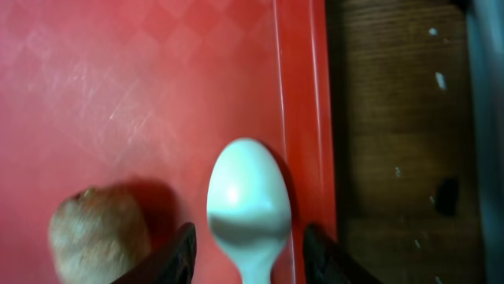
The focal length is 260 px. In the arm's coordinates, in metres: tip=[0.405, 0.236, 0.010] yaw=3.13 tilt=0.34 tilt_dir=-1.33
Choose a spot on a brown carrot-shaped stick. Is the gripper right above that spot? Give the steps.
Brown carrot-shaped stick: at (98, 232)
Spot straight below the gripper: (250, 230)
Gap right in the image ≈ -0.050 m
Gap up in the image ≈ 0.004 m
Image right, in the arm's axes = (cos(yaw), sin(yaw)) = (cos(3.13), sin(3.13)) = (-1.000, 0.012)
Image up, in the arm's axes = (-sin(yaw), cos(yaw)) = (-0.012, -1.000)
Move = gap right * image right + gap up * image up = -0.050 * (-1.000, 0.012) + 0.004 * (-0.012, -1.000) = (0.050, -0.005) m
Target = tip + move = (0.405, 0.236) + (0.050, -0.005) = (0.455, 0.231) m
Distance to move = sqrt(0.050^2 + (-0.005)^2) = 0.050 m
Lined up (within 0.02 m)? 0.050 >= 0.02, so no
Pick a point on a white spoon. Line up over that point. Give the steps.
White spoon: at (248, 193)
Spot straight below the gripper: (250, 230)
Gap right in the image ≈ -0.001 m
Gap up in the image ≈ 0.015 m
Image right, in the arm's axes = (cos(yaw), sin(yaw)) = (cos(3.13), sin(3.13)) = (-1.000, 0.012)
Image up, in the arm's axes = (-sin(yaw), cos(yaw)) = (-0.012, -1.000)
Move = gap right * image right + gap up * image up = -0.001 * (-1.000, 0.012) + 0.015 * (-0.012, -1.000) = (0.001, -0.015) m
Target = tip + move = (0.405, 0.236) + (0.001, -0.015) = (0.406, 0.221) m
Distance to move = sqrt(0.001^2 + (-0.015)^2) = 0.015 m
Lined up before the move (within 0.02 m)? 0.015 < 0.02, so yes
